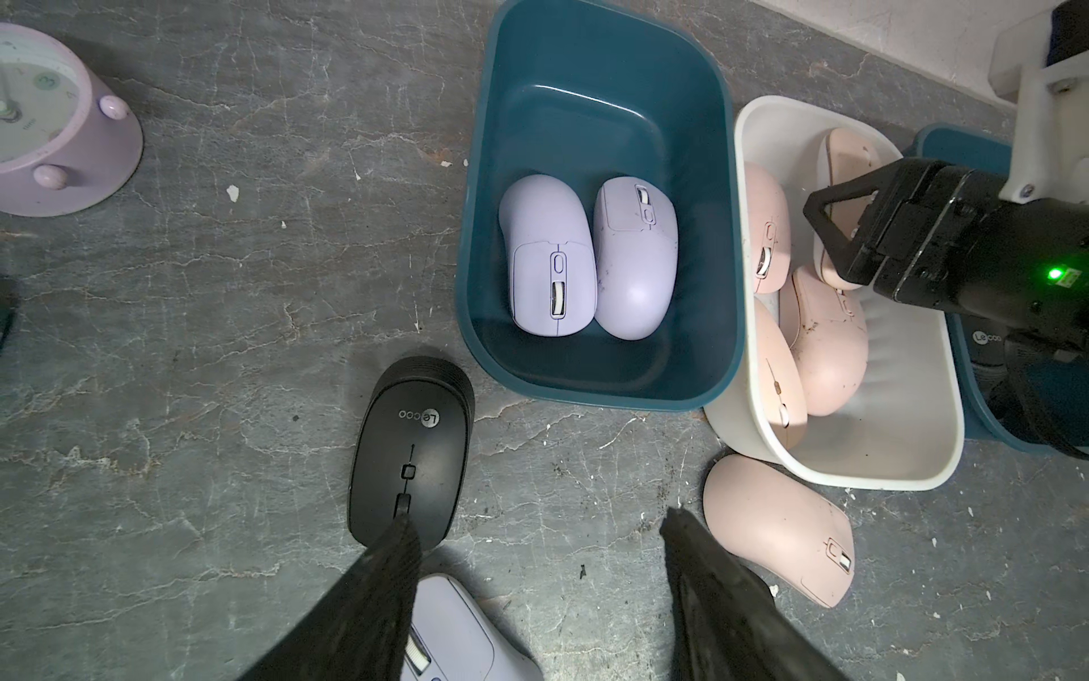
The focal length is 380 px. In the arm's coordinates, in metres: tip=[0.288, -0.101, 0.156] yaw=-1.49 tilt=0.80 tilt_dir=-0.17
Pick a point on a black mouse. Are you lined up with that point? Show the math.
Black mouse: at (417, 421)
Spot straight below the gripper: (485, 488)
Error right in the image ~ -0.040 m
Error up in the image ~ 0.034 m
Image right, in the arm's axes = (cos(yaw), sin(yaw)) = (cos(-1.49), sin(-1.49)) = (0.081, -0.997)
Image up, in the arm's axes = (-sin(yaw), cos(yaw)) = (0.997, 0.081)
Move = error right * image right + error up * image up = -0.040 * (0.081, -0.997) + 0.034 * (0.997, 0.081) = (0.031, 0.043) m
Goal = tip + move = (0.288, -0.101) + (0.031, 0.043) = (0.319, -0.058) m
Distance to move = sqrt(0.031**2 + 0.043**2) = 0.053 m
Lined up (within 0.02 m)? 0.053 >= 0.02, so no
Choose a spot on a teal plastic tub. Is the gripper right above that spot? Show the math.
Teal plastic tub: at (603, 93)
Spot straight below the gripper: (485, 488)
Error right in the image ~ 0.081 m
Error up in the image ~ 0.275 m
Image right, in the arm's axes = (cos(yaw), sin(yaw)) = (cos(-1.49), sin(-1.49)) = (0.081, -0.997)
Image up, in the arm's axes = (-sin(yaw), cos(yaw)) = (0.997, 0.081)
Move = error right * image right + error up * image up = 0.081 * (0.081, -0.997) + 0.275 * (0.997, 0.081) = (0.281, -0.058) m
Goal = tip + move = (0.288, -0.101) + (0.281, -0.058) = (0.569, -0.159) m
Distance to move = sqrt(0.281**2 + (-0.058)**2) = 0.287 m
Lined up (within 0.02 m)? 0.287 >= 0.02, so no
